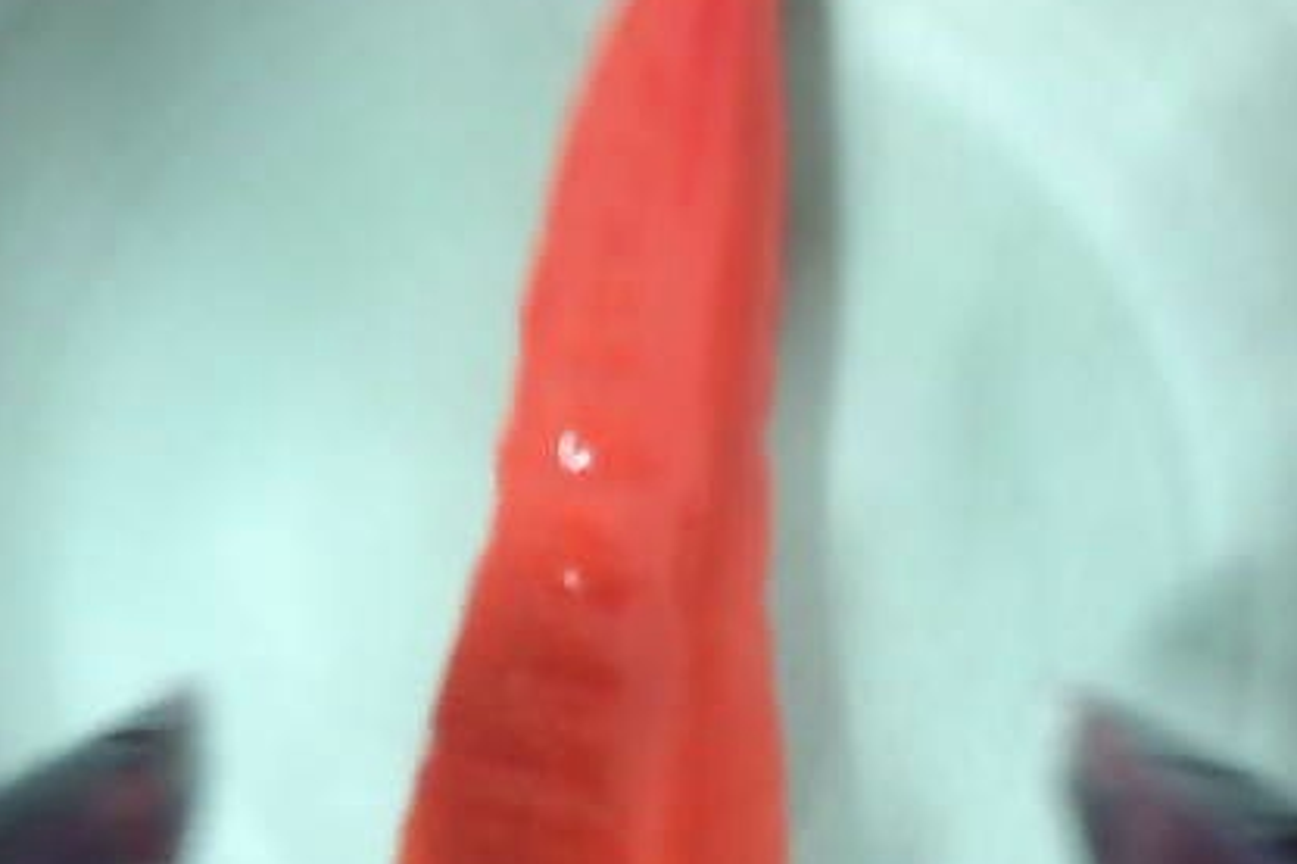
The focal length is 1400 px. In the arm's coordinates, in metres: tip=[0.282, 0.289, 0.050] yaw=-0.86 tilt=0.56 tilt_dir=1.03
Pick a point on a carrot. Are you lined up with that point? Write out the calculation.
Carrot: at (615, 584)
Spot straight below the gripper: (637, 722)
Error right in the picture ≈ -0.002 m
Error up in the picture ≈ 0.013 m
Picture right, in the arm's axes = (cos(yaw), sin(yaw)) = (cos(-0.86), sin(-0.86)) = (0.652, -0.758)
Picture up, in the arm's axes = (-sin(yaw), cos(yaw)) = (0.758, 0.652)
Move = error right × picture right + error up × picture up = -0.002 × (0.652, -0.758) + 0.013 × (0.758, 0.652) = (0.009, 0.010) m
Target = tip + move = (0.282, 0.289) + (0.009, 0.010) = (0.291, 0.299) m
Length of the move = √(0.009² + 0.010²) = 0.013 m
Lined up (within 0.02 m)? 0.013 < 0.02, so yes
